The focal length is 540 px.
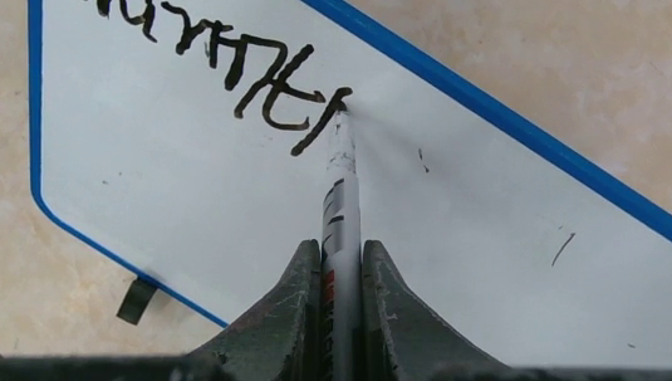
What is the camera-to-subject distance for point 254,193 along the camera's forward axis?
0.769 feet

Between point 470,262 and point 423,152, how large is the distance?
2.17 inches

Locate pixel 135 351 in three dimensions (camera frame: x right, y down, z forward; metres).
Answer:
(-0.121, 0.097, 0.334)

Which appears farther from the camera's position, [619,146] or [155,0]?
[619,146]

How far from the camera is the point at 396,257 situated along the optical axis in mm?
227

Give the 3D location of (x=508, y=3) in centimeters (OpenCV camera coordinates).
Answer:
(11.2, -12.2, 34.3)

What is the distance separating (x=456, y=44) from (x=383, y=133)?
18.3 centimetres

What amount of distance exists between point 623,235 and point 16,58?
338 millimetres

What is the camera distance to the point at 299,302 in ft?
0.30

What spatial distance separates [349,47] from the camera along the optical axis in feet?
0.55

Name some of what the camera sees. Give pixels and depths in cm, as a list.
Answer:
- slim pale-barrelled marker (341, 190): 14.8 cm

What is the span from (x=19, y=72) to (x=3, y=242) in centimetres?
10.1

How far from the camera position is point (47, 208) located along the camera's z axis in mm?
305

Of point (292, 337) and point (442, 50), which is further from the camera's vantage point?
point (442, 50)

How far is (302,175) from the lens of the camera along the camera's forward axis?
0.22 meters

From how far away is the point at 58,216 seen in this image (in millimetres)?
308

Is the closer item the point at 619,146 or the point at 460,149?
the point at 460,149

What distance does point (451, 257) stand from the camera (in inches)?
8.49
